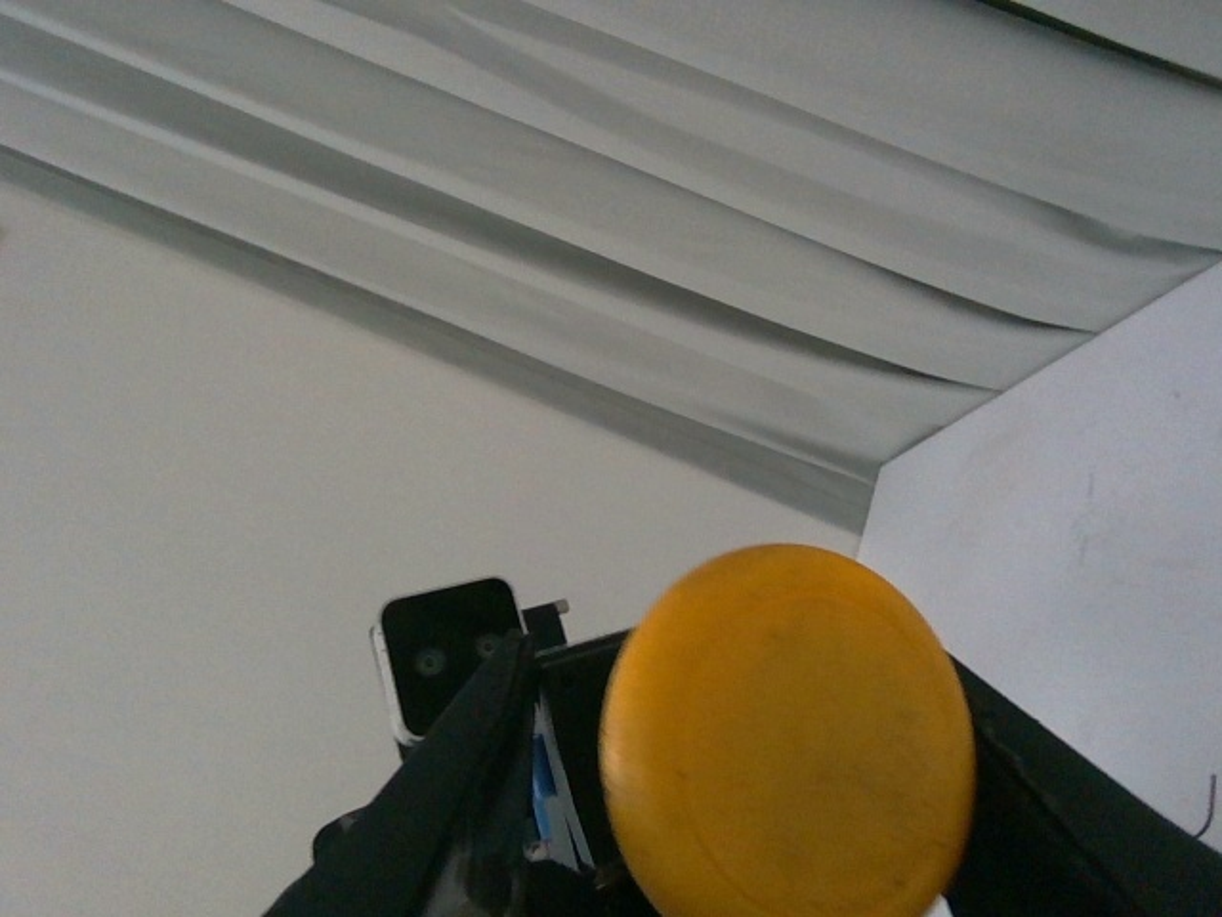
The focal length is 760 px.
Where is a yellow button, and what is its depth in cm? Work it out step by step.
Location: (787, 753)
Opposite edges: (604, 730), (970, 730)
Size in the image = 970 - 604 = 366 px
True size ~ 3.6 cm
Distance = focal length * true size / size in the image = 760 * 3.6 / 366 = 7.5 cm
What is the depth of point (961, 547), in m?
0.677
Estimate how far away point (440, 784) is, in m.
0.068
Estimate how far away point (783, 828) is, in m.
0.069
